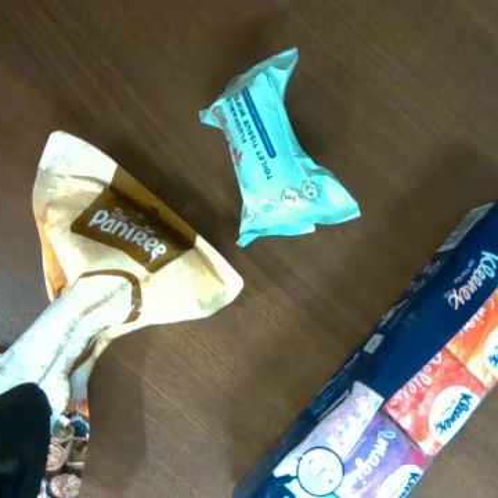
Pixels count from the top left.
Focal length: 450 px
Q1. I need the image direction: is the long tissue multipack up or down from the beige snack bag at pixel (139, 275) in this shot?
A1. down

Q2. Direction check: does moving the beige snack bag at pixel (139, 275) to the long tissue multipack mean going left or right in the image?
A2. right

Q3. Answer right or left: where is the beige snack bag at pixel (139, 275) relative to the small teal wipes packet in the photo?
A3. left

